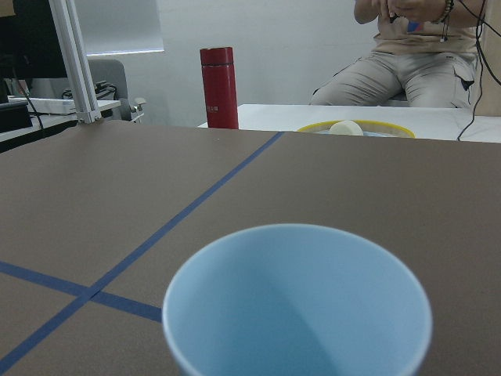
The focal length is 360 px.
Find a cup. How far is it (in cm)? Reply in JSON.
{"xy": [291, 299], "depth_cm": 14.9}
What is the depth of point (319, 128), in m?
0.748
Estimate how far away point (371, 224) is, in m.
0.308
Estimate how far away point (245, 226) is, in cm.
32.0
